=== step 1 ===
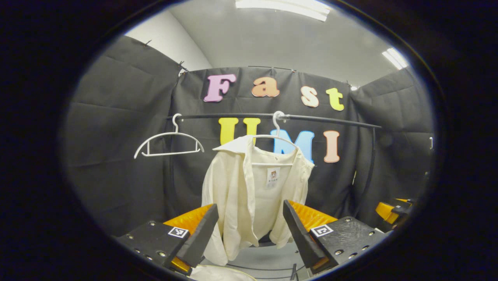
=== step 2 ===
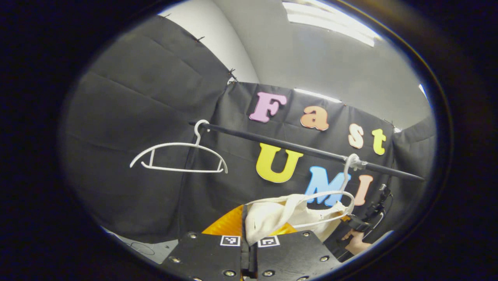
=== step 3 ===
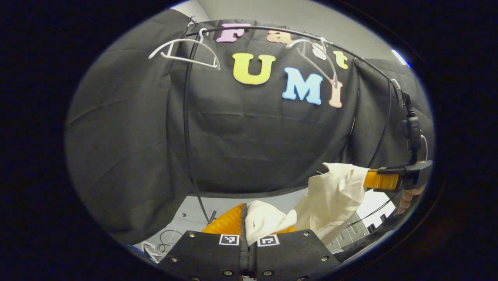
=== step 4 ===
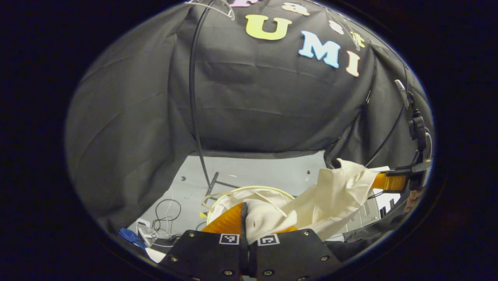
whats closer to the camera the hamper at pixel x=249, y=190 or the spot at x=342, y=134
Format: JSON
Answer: {"estimate": "hamper at pixel x=249, y=190"}
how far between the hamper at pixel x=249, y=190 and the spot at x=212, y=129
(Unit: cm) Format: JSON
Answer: {"estimate_cm": 68.8}
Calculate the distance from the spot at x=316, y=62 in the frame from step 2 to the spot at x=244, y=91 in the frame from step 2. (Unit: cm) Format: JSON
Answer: {"estimate_cm": 165.9}
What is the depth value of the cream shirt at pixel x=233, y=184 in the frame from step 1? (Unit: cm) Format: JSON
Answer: {"estimate_cm": 32.1}
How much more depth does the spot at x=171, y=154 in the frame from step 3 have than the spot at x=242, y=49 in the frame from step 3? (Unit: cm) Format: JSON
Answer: {"estimate_cm": 20.7}
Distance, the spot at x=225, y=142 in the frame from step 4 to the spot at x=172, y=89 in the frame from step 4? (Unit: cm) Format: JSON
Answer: {"estimate_cm": 70.5}
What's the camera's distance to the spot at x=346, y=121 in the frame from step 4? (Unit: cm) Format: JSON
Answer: {"estimate_cm": 107.1}
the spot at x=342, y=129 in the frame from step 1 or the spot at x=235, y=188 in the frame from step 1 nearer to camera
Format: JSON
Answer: {"estimate": "spot at x=235, y=188 in the frame from step 1"}
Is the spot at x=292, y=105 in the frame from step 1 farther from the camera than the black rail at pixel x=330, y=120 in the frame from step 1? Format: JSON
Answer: {"estimate": true}
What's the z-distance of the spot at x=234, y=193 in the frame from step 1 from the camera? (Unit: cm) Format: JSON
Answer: {"estimate_cm": 32.0}
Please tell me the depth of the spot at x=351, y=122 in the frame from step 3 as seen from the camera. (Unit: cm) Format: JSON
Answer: {"estimate_cm": 103.8}
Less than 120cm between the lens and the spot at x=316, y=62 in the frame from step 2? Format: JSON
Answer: {"estimate": false}
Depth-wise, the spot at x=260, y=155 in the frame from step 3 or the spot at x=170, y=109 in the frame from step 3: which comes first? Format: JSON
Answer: {"estimate": "spot at x=170, y=109 in the frame from step 3"}
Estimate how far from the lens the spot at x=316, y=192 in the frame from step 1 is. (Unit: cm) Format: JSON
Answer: {"estimate_cm": 105.6}
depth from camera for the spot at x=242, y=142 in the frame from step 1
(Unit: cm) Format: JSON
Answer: {"estimate_cm": 34.4}
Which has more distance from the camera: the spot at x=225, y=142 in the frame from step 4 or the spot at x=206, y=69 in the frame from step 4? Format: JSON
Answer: {"estimate": "spot at x=225, y=142 in the frame from step 4"}
